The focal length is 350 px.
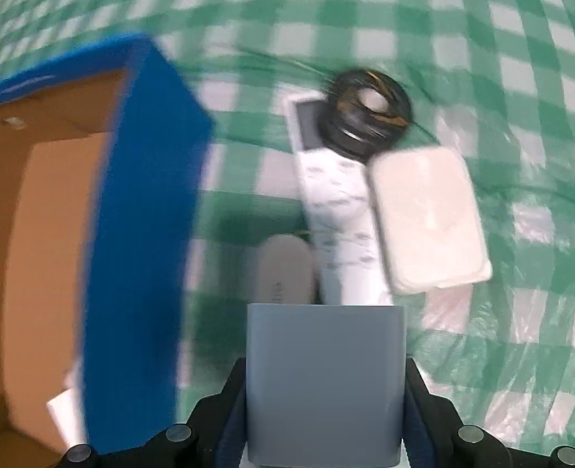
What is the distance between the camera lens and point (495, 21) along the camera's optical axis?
0.710 feet

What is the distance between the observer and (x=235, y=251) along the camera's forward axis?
0.746 ft

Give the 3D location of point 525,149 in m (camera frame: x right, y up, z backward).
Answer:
(0.160, 0.064, -0.193)

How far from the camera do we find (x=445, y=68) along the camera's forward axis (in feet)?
0.699

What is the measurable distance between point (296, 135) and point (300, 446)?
187 millimetres

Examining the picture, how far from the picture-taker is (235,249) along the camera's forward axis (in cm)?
22.8

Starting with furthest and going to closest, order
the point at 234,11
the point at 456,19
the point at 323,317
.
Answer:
1. the point at 234,11
2. the point at 456,19
3. the point at 323,317

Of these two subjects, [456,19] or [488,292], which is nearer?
[488,292]

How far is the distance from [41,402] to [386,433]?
0.319m

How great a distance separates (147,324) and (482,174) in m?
0.224

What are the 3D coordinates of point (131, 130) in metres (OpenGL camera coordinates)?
(-0.073, 0.050, -0.146)

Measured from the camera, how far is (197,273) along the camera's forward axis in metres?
0.230

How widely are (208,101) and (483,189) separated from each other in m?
0.205

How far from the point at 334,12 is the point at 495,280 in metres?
0.235

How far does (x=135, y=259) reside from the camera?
163 millimetres

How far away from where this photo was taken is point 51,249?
0.256m

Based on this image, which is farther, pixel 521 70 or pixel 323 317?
pixel 521 70

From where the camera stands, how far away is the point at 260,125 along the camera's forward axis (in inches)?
9.39

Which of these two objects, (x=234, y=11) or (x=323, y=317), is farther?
(x=234, y=11)

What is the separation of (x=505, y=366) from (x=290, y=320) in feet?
0.561

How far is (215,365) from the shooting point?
0.218 metres

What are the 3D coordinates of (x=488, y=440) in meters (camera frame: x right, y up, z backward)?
(0.046, -0.047, -0.060)

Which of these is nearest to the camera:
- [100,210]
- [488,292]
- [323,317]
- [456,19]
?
[323,317]
